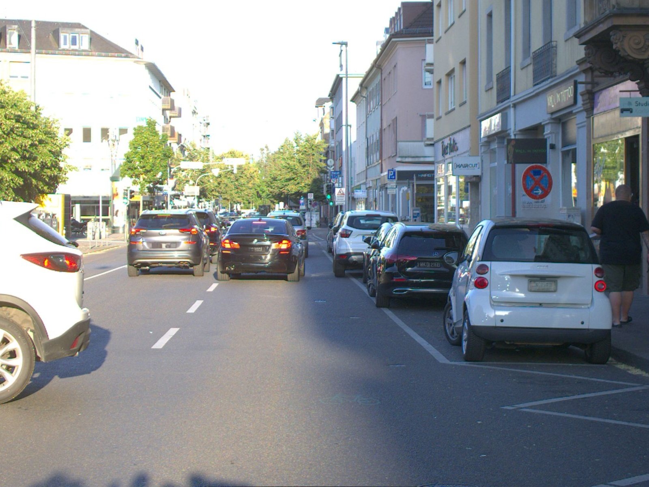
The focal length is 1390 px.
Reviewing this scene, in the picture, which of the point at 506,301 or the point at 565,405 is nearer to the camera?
the point at 565,405

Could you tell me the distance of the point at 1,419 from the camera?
1073cm

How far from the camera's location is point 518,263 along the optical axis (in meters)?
14.8

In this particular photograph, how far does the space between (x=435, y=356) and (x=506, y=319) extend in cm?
148

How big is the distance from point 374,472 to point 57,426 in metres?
2.85

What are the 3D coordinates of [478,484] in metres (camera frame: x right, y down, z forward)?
(0.91, 1.42, 8.26)

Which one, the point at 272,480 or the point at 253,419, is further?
the point at 253,419

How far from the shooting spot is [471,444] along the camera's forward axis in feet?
31.9

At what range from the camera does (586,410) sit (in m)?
11.6

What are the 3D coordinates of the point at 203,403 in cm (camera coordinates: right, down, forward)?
(-101, 132, 1155)

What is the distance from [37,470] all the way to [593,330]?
778cm

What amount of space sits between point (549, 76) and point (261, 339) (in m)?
18.0

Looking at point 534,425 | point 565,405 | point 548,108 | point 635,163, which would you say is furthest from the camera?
point 548,108

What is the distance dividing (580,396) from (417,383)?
5.07 feet

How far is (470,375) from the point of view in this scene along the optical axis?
1413 centimetres

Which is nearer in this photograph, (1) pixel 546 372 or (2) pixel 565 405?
(2) pixel 565 405

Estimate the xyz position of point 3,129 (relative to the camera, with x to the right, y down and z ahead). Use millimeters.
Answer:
(-13665, -4831, 58972)

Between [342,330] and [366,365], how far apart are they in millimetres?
4777

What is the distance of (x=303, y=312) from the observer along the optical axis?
22823 mm

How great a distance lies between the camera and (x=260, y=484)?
8.08 m

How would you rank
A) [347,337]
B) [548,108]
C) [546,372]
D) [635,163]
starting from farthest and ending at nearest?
[548,108] → [635,163] → [347,337] → [546,372]

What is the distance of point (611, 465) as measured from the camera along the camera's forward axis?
8966 millimetres

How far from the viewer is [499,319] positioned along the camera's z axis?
14748mm
